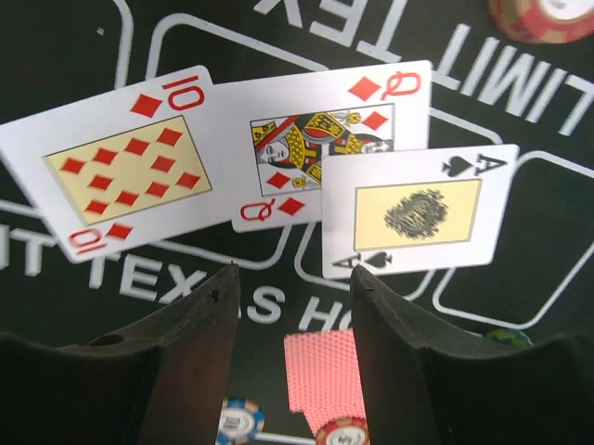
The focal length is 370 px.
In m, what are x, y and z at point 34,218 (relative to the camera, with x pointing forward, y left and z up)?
(0.154, 0.112, 0.003)

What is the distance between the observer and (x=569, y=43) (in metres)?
0.141

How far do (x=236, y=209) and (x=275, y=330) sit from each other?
0.240ft

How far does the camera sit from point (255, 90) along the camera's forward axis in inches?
5.46

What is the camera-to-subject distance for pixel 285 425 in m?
0.232

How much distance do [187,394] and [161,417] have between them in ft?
0.056

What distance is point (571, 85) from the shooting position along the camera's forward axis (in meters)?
0.149

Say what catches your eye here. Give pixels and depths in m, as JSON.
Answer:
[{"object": "face-down card", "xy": [320, 371], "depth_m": 0.211}]

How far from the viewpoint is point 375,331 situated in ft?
0.357

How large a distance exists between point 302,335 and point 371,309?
0.094 metres

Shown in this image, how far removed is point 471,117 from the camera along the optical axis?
151mm

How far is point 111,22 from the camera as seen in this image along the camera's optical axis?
0.408ft

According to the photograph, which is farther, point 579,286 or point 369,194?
point 579,286

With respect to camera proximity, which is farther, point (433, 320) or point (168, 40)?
point (168, 40)

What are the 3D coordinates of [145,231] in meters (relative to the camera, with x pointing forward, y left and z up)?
(0.161, 0.068, -0.002)

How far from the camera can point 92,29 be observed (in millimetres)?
125

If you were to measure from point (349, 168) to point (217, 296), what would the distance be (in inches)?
3.08

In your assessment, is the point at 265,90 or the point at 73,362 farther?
the point at 265,90
